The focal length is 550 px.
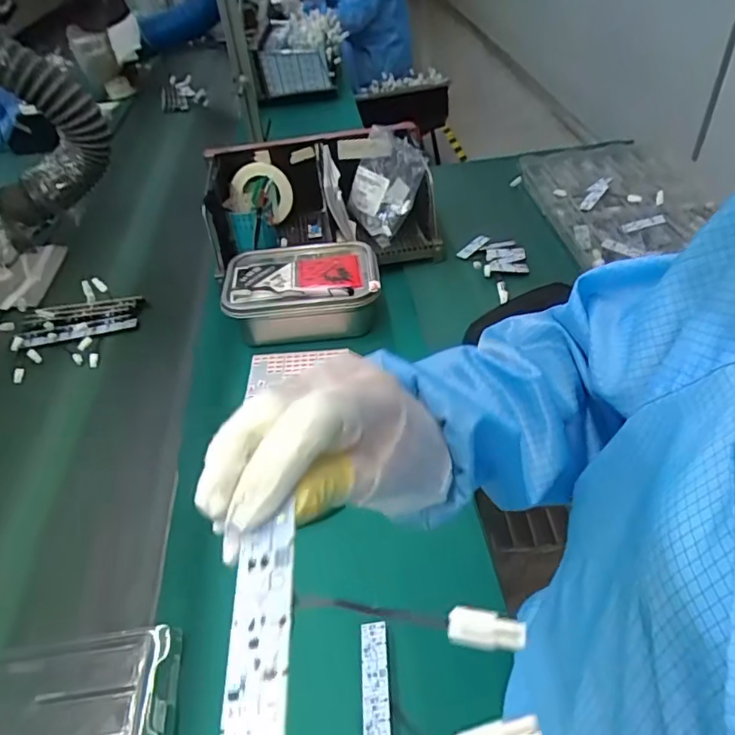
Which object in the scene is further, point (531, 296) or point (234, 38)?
point (234, 38)

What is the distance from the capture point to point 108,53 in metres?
1.774

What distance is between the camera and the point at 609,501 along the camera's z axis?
315mm

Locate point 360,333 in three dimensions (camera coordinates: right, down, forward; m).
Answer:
(-0.011, -0.055, 0.881)

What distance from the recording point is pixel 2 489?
85.8cm

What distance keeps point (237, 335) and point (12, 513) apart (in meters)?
0.448

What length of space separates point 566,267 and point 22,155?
153.6 cm

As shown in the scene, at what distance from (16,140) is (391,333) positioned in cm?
137.7

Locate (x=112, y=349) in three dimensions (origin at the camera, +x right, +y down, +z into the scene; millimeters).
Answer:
(-424, -29, 917)

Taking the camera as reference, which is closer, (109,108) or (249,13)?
(109,108)

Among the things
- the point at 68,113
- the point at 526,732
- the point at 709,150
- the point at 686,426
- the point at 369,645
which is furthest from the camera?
the point at 709,150

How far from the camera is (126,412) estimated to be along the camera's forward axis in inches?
35.65

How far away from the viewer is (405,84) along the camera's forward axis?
7.101 ft

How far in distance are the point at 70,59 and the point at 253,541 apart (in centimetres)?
219.4

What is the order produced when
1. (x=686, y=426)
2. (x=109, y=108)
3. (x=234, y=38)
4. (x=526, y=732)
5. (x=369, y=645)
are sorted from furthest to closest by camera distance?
1. (x=109, y=108)
2. (x=234, y=38)
3. (x=369, y=645)
4. (x=686, y=426)
5. (x=526, y=732)

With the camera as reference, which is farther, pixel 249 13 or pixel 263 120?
pixel 249 13

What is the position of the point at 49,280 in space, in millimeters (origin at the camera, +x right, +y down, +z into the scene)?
(-653, -178, 1131)

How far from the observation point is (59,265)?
1126 millimetres

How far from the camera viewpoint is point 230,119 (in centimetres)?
187.0

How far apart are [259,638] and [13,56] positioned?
3.432ft

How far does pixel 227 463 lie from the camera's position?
0.215 meters

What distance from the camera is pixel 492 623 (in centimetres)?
18.9

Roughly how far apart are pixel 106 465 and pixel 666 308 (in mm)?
831
